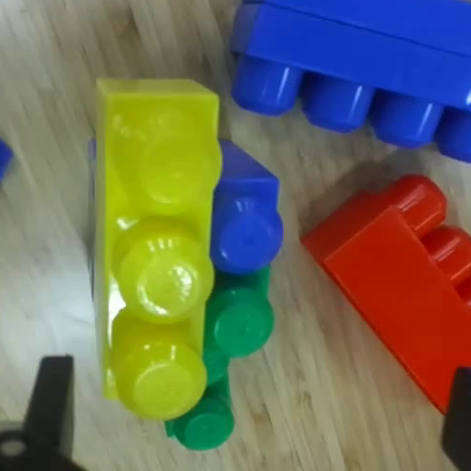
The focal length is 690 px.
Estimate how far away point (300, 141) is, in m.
0.306
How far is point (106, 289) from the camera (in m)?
0.192
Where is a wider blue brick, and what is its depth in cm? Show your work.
Position in the image: (431, 95)
Edge pixels: (374, 130), (397, 39)
Size in the image = √((397 − 374)² + (130 − 39)²) = 94 px
Real size ≈ 3.8 cm
Depth = focal length × real size / size in the image = 690 × 3.8 / 94 = 27.9 cm
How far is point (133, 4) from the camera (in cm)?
27.7
